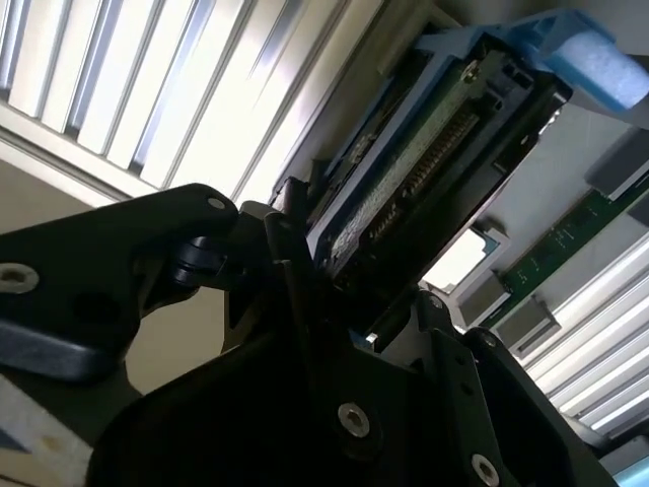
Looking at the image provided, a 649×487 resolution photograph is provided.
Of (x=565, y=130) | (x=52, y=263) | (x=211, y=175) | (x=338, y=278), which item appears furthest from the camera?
(x=211, y=175)

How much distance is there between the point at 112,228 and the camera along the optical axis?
0.08m

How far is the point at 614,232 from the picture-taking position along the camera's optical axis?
0.810ft

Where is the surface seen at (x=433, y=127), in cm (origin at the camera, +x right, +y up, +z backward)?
(2.3, 2.3, -8.3)

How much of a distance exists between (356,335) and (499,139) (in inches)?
2.17

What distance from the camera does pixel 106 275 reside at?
0.07m

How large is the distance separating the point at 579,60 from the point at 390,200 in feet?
0.14

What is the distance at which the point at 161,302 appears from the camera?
0.309 ft

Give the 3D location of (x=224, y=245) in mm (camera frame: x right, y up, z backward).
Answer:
(-25, -1, -102)

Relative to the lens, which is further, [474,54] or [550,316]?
[550,316]

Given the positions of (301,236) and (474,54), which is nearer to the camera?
(474,54)

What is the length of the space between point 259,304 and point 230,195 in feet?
0.55

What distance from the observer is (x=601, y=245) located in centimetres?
25.1

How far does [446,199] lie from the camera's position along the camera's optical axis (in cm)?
8.2

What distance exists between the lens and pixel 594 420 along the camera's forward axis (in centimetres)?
34.0

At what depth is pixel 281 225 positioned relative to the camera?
11.9 centimetres

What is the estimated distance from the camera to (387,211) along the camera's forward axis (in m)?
0.09

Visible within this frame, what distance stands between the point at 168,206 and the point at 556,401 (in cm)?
35.8

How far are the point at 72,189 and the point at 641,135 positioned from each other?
1.116 feet

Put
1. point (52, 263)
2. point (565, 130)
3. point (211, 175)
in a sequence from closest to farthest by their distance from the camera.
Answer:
point (52, 263), point (565, 130), point (211, 175)

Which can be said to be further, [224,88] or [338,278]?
[224,88]

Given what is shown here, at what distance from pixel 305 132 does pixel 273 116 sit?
21 mm

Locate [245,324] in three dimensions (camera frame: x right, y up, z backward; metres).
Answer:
(-0.019, -0.021, -0.100)
